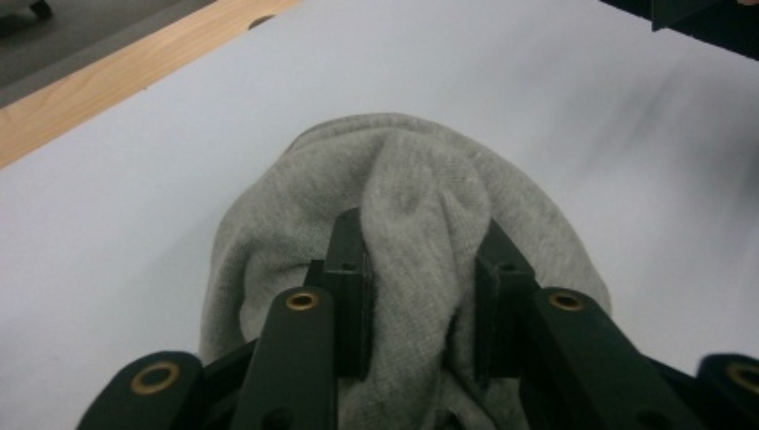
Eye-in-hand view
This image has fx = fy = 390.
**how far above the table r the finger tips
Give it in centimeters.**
approx. 13.0 cm

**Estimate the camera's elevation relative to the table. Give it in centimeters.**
approx. 23.0 cm

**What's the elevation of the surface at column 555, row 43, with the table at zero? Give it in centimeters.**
approx. 0.0 cm

